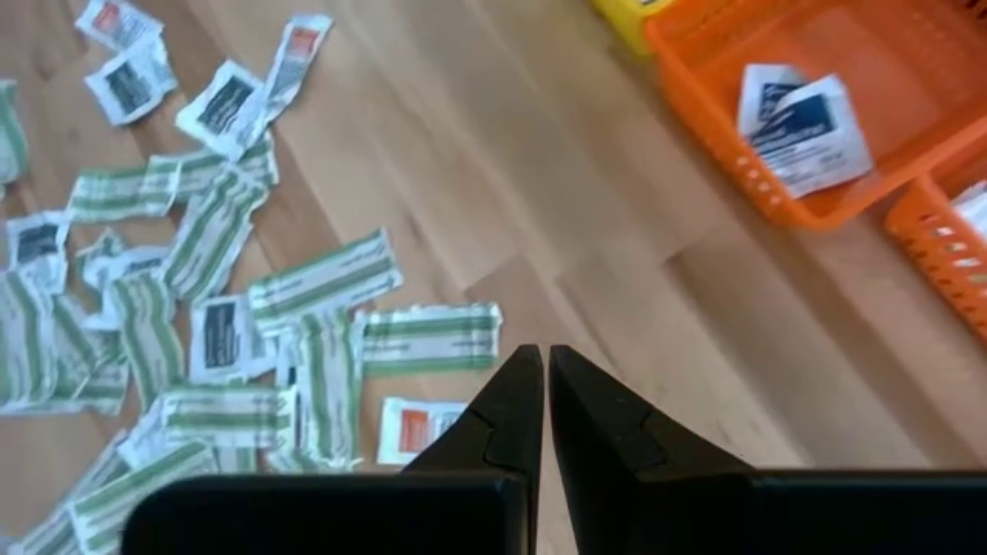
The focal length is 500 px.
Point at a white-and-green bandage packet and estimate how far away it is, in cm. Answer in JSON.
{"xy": [420, 338], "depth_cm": 26.4}
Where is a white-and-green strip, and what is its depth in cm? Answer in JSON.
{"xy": [355, 275], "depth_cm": 27.6}
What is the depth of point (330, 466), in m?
0.26
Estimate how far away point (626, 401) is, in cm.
7.6
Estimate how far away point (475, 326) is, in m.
0.26
